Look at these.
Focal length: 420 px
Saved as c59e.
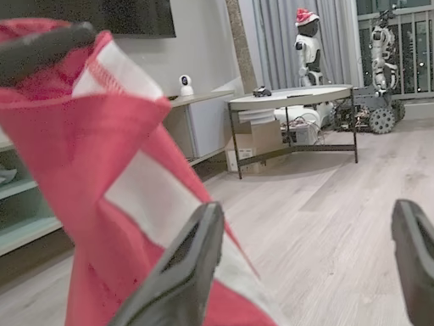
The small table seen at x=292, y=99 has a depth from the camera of 2.38 m.
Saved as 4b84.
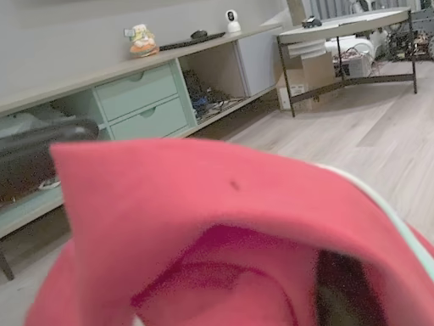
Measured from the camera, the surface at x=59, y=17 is 1.96 m away.
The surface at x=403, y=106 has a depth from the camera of 2.04 m.
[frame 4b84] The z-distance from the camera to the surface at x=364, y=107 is 2.22 m.
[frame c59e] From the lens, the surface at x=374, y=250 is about 1.37 m away.
